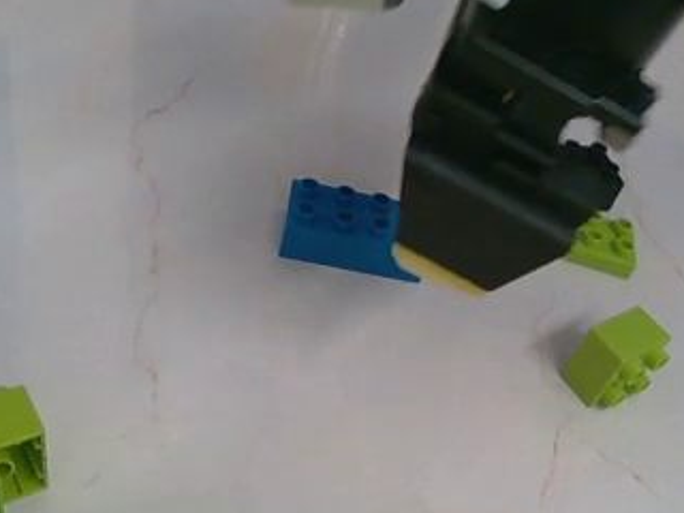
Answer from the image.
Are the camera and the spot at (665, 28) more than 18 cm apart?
yep
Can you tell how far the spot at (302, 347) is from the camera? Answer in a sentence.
That's 33.1 cm.
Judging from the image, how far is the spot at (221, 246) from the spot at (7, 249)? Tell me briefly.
approx 8.5 cm
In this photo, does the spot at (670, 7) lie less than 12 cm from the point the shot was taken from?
nope
